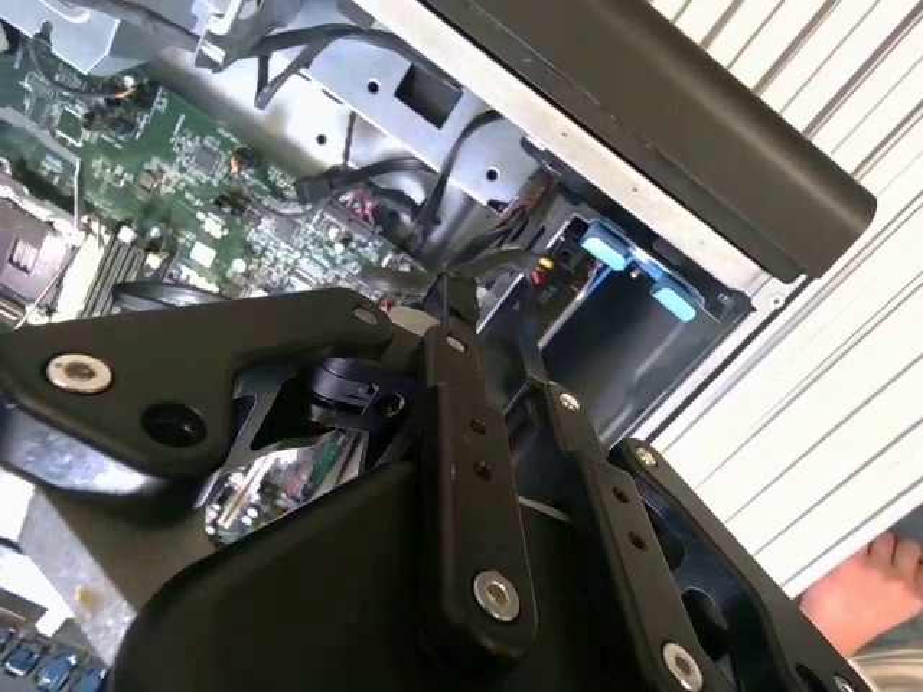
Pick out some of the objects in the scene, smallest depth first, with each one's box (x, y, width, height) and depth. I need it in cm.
black cable: [257, 55, 13, 37]; 21.6 cm
black cable: [248, 25, 212, 85]; 21.8 cm
black cable: [450, 223, 68, 41]; 26.2 cm
black cable: [414, 110, 88, 132]; 26.6 cm
black cable: [293, 157, 141, 49]; 31.0 cm
black cable: [26, 33, 104, 66]; 31.2 cm
black cable: [368, 186, 53, 33]; 32.3 cm
green circuit board: [0, 50, 415, 248]; 33.3 cm

